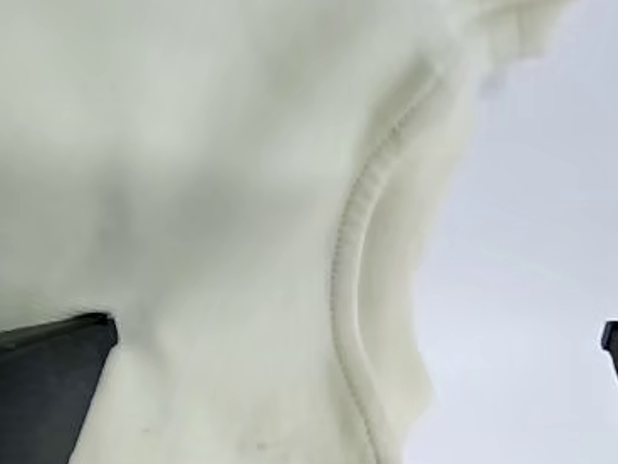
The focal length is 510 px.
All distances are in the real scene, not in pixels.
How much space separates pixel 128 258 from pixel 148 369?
0.076 feet

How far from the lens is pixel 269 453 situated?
123 millimetres

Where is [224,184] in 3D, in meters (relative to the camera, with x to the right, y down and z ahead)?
(-0.018, -0.010, 0.114)

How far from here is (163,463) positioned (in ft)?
0.36

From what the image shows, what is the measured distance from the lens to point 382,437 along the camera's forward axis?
0.14m

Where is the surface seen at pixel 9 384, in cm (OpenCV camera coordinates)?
(-4.0, 2.1, 7.1)

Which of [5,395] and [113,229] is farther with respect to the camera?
[113,229]

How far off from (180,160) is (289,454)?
0.08m

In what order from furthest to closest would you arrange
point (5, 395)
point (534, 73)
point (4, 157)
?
point (534, 73) > point (4, 157) > point (5, 395)

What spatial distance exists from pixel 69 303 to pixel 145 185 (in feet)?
0.09

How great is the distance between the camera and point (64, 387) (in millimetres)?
83

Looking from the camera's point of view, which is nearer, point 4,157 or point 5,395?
point 5,395

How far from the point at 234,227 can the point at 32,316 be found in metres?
0.04

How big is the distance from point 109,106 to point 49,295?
0.04 m

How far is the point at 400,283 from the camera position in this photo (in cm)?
14.9

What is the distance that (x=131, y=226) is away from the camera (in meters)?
0.11

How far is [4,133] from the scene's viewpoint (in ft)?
0.32

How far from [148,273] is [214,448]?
43mm

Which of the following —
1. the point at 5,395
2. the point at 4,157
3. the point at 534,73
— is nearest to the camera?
the point at 5,395

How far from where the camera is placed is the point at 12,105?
9.7 centimetres

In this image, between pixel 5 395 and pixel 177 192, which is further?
pixel 177 192

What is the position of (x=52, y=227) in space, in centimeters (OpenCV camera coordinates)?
(-4.7, 0.0, 10.0)

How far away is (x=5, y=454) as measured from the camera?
0.07 m
